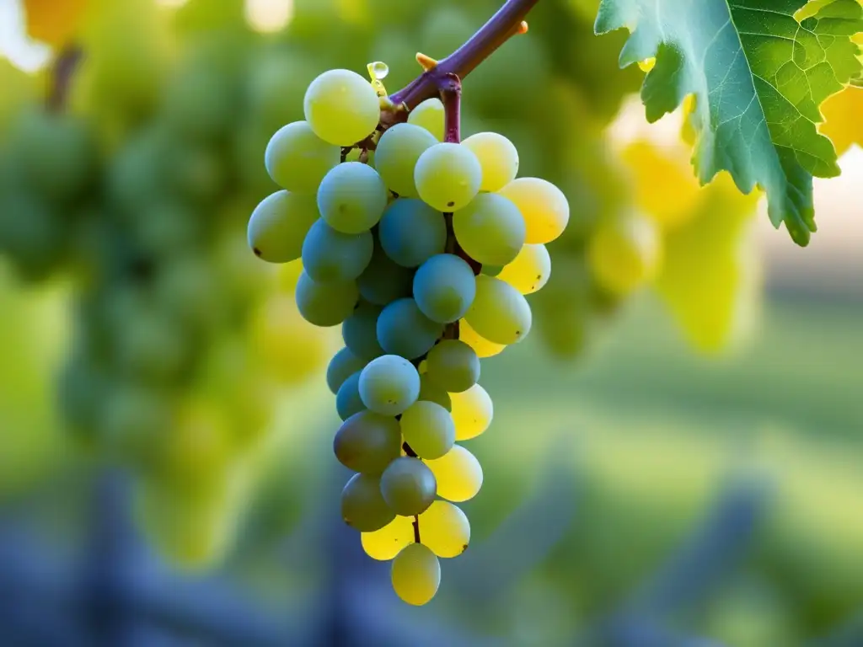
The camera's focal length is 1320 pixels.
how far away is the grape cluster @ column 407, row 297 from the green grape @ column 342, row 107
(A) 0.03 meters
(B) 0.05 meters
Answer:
B
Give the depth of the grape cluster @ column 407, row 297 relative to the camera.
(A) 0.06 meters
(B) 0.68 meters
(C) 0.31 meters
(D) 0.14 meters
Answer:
C
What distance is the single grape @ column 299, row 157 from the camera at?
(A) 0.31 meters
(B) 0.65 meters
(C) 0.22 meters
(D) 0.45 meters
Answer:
A
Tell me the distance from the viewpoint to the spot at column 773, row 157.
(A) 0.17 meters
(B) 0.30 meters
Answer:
B
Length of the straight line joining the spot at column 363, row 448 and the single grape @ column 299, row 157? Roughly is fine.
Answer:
0.07 meters
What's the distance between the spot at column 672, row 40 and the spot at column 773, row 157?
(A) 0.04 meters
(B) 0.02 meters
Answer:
A
